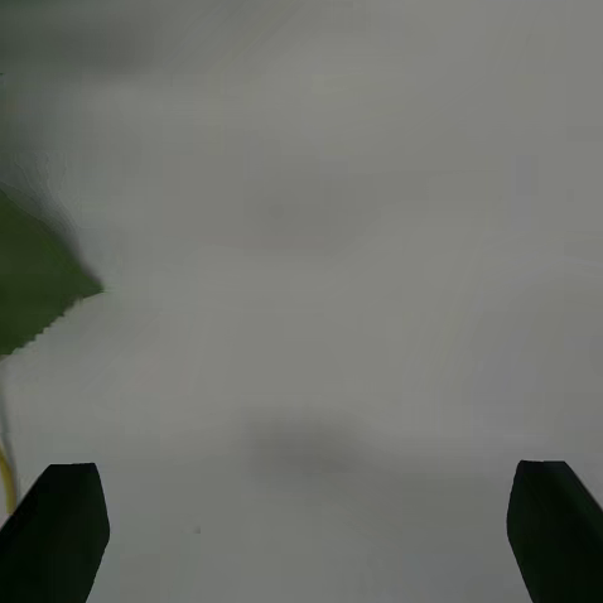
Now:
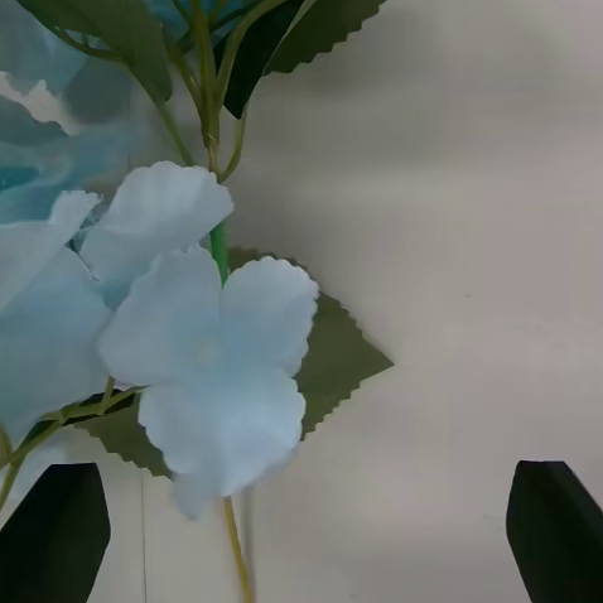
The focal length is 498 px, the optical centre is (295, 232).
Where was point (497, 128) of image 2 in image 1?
[204, 34]
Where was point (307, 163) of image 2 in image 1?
[21, 75]
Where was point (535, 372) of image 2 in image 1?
[245, 281]
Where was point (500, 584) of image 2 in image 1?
[220, 465]
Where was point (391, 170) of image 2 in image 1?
[102, 81]
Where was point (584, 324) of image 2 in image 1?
[291, 235]
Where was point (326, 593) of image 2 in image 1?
hidden
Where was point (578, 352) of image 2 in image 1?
[285, 262]
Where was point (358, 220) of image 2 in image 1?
[74, 133]
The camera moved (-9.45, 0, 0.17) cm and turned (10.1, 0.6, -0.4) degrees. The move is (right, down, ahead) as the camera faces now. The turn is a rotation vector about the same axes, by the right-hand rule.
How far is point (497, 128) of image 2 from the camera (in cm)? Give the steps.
In image 1: (204, 34)
Lens distortion: small
Corrected for the turn = (204, 34) rotated by (-10.1, -0.6, 0.4) degrees = (204, 129)
Shift in x = 204 - 497 = -293 px
Pixels from centre = 204 - 295 = -91 px
Depth = (focal length * move right - pixels from centre * move ahead) / shift = (498 * (-9.45) - (-91) * 0.17) / (-293) = (-4706.1 - (-15.47)) / (-293) = -4690.63 / (-293) = 16.0 cm
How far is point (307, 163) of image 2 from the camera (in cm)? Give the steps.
In image 1: (21, 75)
Lens distortion: small
Corrected for the turn = (21, 75) rotated by (-10.1, -0.6, 0.4) degrees = (26, 165)
Shift in x = 26 - 307 = -281 px
Pixels from centre = 26 - 295 = -269 px
Depth = (focal length * move right - pixels from centre * move ahead) / shift = (498 * (-9.45) - (-269) * 0.17) / (-281) = (-4706.1 - (-45.73)) / (-281) = -4660.37 / (-281) = 16.6 cm
